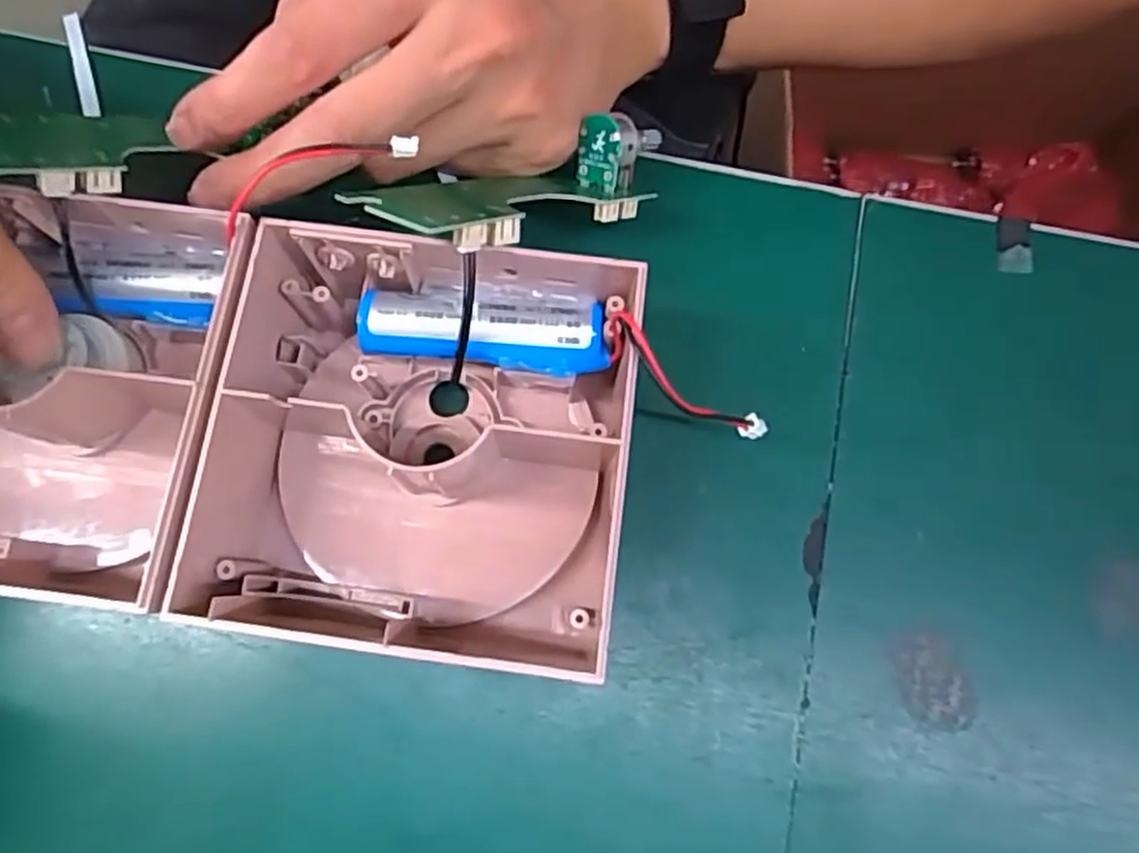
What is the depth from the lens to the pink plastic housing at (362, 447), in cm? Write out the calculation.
Edge pixels: (206, 429), (625, 483)
Physical size across the view: about 11.1 cm
Size in pixels = sqrt((625 - 206)^2 + (483 - 429)^2) = 422 px
Focal length: about 770 px
Depth = focal length * physical size / size in pixels = 770 * 11.1 / 422 = 20.3 cm
